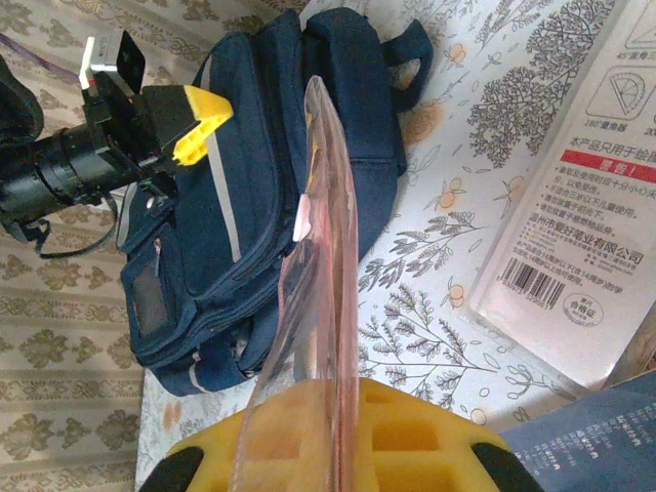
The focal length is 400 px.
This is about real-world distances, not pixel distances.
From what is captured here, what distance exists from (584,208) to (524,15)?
5.11 inches

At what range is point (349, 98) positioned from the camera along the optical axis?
0.269 meters

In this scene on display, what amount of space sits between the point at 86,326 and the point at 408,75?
0.749 metres

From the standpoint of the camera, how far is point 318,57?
288 millimetres

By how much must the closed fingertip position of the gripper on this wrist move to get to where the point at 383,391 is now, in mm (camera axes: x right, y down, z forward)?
(10, -6, -12)

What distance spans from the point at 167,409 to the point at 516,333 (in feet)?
1.818

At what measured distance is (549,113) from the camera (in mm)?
215

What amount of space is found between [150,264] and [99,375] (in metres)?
0.409

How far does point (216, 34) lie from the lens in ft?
1.802

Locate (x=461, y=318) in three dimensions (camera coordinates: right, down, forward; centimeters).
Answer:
(7.7, 4.2, 23.4)

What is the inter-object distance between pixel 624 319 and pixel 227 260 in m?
0.255

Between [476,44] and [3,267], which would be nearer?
[476,44]

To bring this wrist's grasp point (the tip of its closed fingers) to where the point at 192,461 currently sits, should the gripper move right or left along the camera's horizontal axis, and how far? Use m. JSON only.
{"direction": "left", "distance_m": 0.022}

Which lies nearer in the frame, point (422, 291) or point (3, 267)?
point (422, 291)

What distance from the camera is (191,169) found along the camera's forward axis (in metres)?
0.399

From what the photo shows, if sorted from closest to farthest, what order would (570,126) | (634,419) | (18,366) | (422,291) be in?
(634,419)
(570,126)
(422,291)
(18,366)

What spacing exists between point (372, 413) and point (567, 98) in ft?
0.686

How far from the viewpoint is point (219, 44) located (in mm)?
360

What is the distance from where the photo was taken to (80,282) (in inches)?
30.66

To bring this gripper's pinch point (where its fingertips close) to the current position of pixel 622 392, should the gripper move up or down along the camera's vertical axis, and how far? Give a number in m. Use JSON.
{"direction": "down", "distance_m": 0.022}

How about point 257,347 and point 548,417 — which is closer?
point 548,417

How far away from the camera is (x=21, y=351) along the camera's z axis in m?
0.683

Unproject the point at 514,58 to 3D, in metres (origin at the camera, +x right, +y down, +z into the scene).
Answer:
(0.110, -0.112, 0.238)

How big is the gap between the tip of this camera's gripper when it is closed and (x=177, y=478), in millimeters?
44

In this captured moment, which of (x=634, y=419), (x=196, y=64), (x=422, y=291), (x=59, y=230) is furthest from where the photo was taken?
(x=59, y=230)

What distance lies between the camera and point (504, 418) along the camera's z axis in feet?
0.665

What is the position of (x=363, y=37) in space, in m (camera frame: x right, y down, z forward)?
(0.023, -0.149, 0.285)
